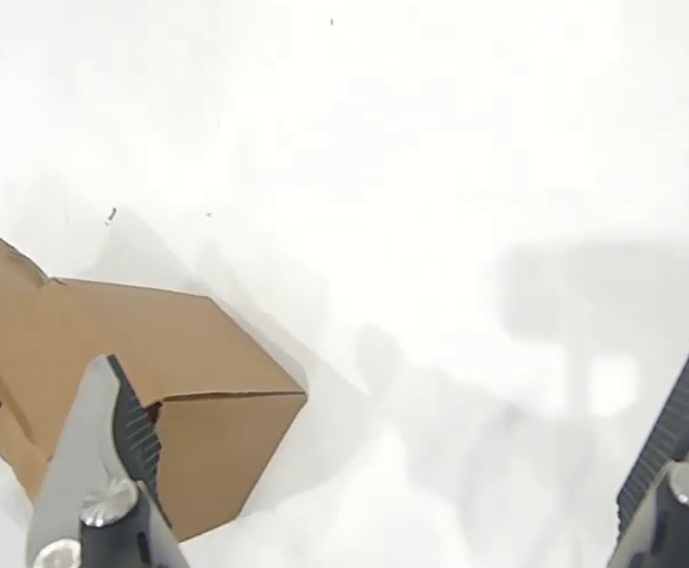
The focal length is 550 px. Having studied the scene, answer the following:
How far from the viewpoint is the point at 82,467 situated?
0.089 m

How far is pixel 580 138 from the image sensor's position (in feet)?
0.642

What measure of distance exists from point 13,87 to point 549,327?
40.0 centimetres

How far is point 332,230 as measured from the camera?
24.5cm

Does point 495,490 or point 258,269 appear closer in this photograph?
point 495,490

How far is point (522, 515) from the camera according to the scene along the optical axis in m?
0.190

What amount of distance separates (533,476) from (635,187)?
0.358 ft

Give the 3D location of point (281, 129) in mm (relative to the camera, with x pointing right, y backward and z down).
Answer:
(-26, -267, -75)

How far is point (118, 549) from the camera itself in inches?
2.97

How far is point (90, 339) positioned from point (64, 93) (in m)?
0.243

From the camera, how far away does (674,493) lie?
6.8 centimetres

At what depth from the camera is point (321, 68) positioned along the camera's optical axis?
25.9 cm

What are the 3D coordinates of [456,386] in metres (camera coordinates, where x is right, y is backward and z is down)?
(0.047, -0.208, 0.039)

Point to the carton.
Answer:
(92, 353)

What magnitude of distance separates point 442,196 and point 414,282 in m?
0.037

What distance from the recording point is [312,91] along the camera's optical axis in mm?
260
